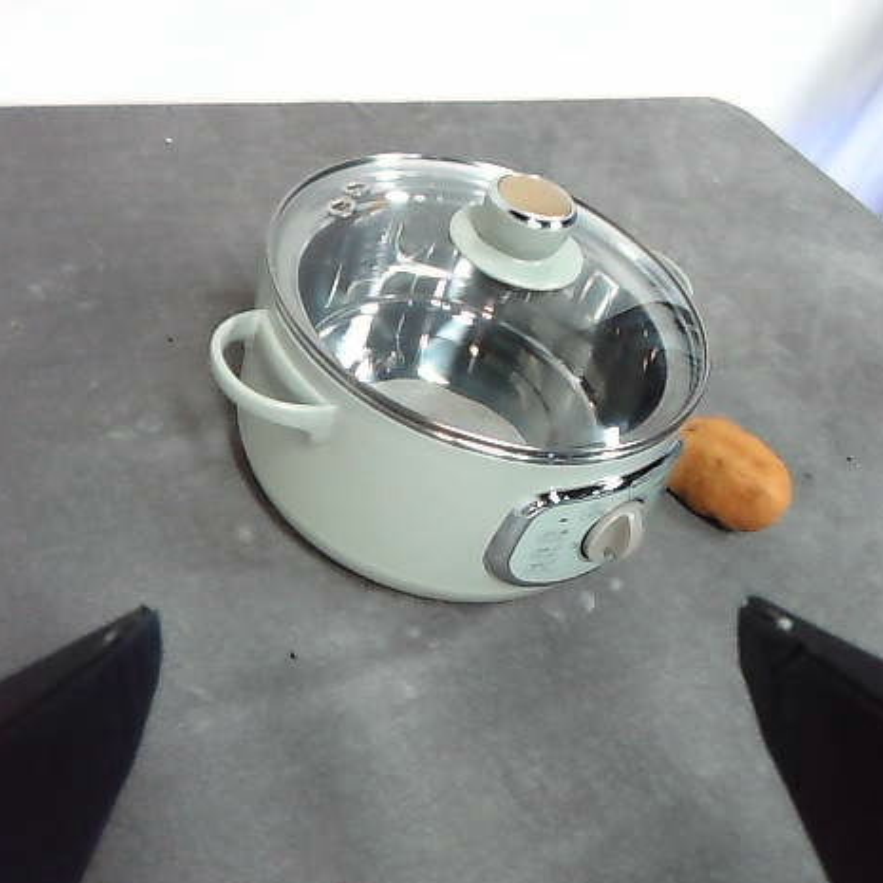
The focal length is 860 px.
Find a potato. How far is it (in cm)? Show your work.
Pixel: (730, 475)
Edges: (710, 518), (751, 436)
Span in the image = sqrt((751 - 710)**2 + (518 - 436)**2) = 92 px
Real span ~ 5.9 cm
Distance from the camera = focal length * real span / span in the image = 860 * 5.9 / 92 = 55.2 cm
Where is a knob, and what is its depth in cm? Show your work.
Pixel: (616, 536)
Edges: (586, 555), (641, 518)
Span in the image = sqrt((641 - 586)**2 + (555 - 518)**2) = 66 px
Real span ~ 3.3 cm
Distance from the camera = focal length * real span / span in the image = 860 * 3.3 / 66 = 43.0 cm
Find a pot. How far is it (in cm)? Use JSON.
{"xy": [468, 384], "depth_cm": 57.1}
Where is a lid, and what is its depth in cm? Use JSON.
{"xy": [595, 352], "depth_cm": 53.6}
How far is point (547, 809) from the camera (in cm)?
41.7
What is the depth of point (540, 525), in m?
0.399
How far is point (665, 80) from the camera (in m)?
1.052
